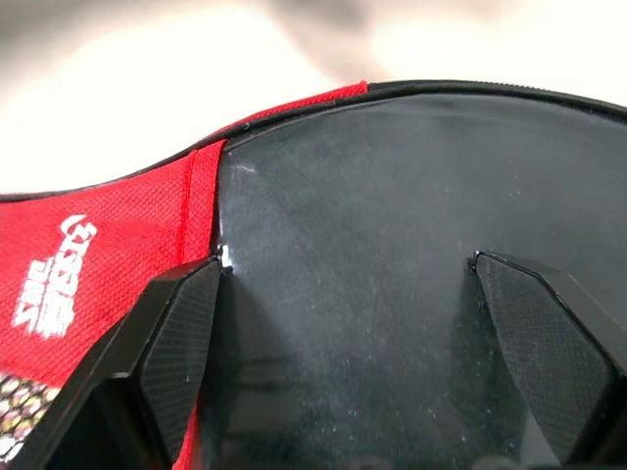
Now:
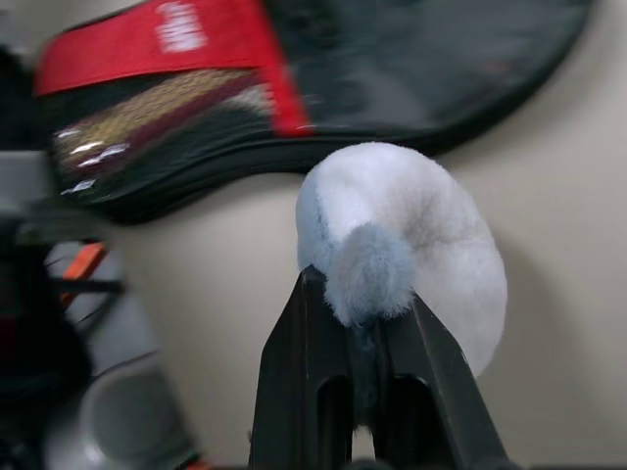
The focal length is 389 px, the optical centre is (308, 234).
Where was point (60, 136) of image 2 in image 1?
out of view
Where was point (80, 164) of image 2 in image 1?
out of view
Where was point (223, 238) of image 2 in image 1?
out of view
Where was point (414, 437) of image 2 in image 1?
on the gripper
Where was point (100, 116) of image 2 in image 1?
out of view
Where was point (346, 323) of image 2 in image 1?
moved
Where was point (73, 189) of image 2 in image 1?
out of view
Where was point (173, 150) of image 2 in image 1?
out of view
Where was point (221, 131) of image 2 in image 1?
out of view
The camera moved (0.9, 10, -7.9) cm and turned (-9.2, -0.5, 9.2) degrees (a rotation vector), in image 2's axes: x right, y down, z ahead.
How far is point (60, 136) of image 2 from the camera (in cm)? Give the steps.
In image 1: out of view, so can't triangulate
Estimated depth ~ 18.9 cm
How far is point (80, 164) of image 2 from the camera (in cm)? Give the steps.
In image 1: out of view, so can't triangulate
Estimated depth ~ 18.4 cm
